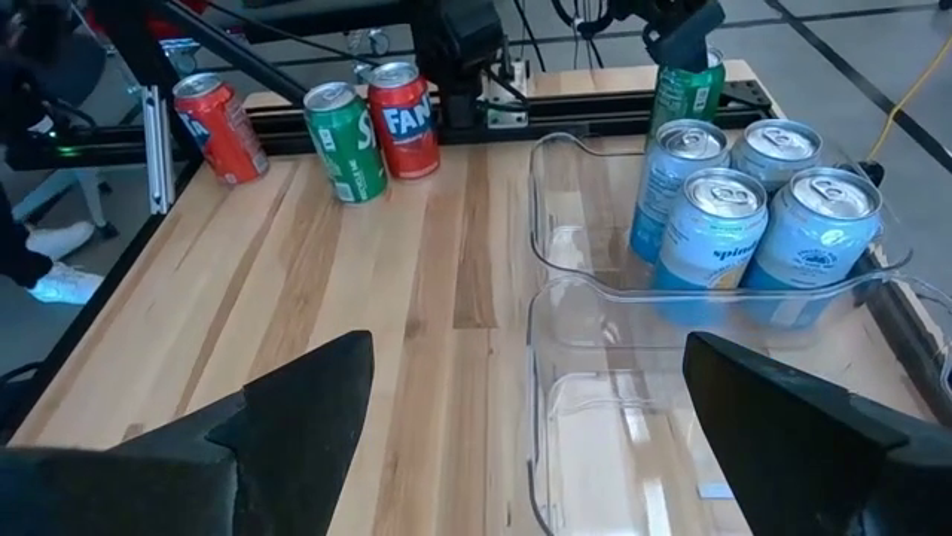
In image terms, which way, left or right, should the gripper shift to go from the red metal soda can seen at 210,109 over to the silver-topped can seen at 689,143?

Right

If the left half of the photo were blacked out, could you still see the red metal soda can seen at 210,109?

No

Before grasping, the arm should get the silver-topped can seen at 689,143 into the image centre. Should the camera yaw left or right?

Right

